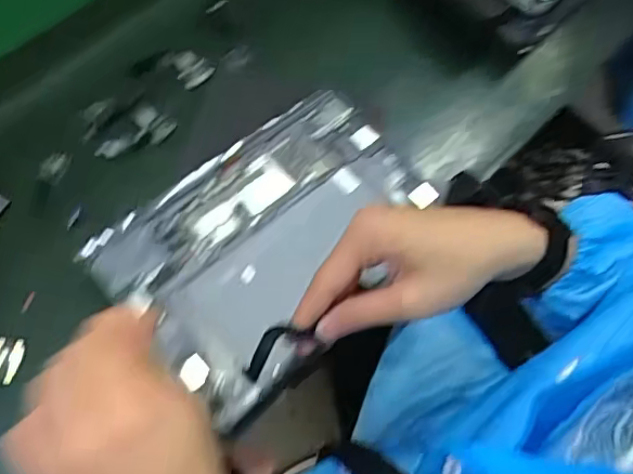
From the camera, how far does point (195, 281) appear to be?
0.46m

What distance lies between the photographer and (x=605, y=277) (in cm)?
39.2

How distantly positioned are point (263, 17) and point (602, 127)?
55.2 centimetres

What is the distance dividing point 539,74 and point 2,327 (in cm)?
52.2

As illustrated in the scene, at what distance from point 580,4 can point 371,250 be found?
36.1 centimetres

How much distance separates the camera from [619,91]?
32.82 inches

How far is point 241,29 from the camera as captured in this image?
58.7 centimetres

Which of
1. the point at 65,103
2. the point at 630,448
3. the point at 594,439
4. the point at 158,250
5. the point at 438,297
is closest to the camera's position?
the point at 630,448

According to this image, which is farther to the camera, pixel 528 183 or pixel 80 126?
pixel 528 183

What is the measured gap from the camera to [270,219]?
47.6cm

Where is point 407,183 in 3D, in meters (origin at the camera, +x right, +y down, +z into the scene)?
(0.073, -0.043, 0.500)

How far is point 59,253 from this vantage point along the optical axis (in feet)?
1.67

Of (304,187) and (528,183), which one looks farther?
(528,183)

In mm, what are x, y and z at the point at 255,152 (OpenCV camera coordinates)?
(-50, -69, 497)

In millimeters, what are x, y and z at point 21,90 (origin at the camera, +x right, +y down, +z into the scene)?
(-265, -132, 541)

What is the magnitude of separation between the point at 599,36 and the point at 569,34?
0.04 metres

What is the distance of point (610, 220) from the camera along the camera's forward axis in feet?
1.33

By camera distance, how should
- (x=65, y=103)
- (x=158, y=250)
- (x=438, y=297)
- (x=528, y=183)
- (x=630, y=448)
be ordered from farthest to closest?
(x=528, y=183) > (x=65, y=103) > (x=158, y=250) > (x=438, y=297) > (x=630, y=448)

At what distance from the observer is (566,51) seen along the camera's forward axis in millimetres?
578

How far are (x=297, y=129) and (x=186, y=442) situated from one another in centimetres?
28.1

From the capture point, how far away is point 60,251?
0.51 metres

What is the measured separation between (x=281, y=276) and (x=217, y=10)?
257mm

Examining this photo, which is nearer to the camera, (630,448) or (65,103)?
(630,448)
